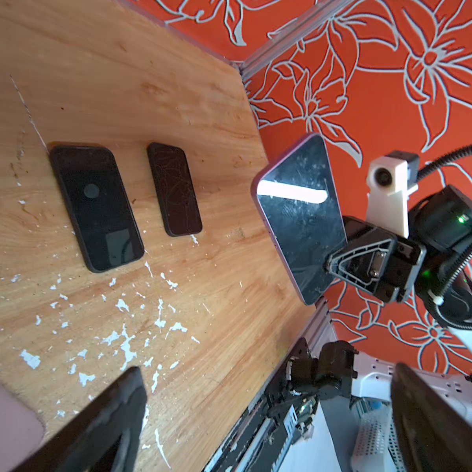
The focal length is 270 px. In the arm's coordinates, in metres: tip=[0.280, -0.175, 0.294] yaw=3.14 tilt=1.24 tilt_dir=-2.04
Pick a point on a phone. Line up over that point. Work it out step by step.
Phone: pixel (89, 177)
Going straight down, the gripper lands at: (13, 393)
Gap right in the image ≈ -0.010 m (as if seen from straight overhead; perspective puts the point's pixel right of the landing spot)
Gap up in the image ≈ 0.219 m
Image right, in the arm's axes = (cos(yaw), sin(yaw)) = (cos(3.14), sin(3.14)) = (-1.000, 0.002)
Image up, in the arm's axes = (-sin(yaw), cos(yaw)) = (-0.002, -1.000)
Move = gap right × image right + gap up × image up = -0.010 × (-1.000, 0.002) + 0.219 × (-0.002, -1.000) = (0.010, -0.219) m
New position = tip + move = (0.280, -0.175) + (0.010, -0.219) = (0.290, -0.394) m
Distance to move = √(0.010² + (-0.219)²) = 0.219 m
Lined up before the move (within 0.02 m)? 0.219 ≥ 0.02, so no
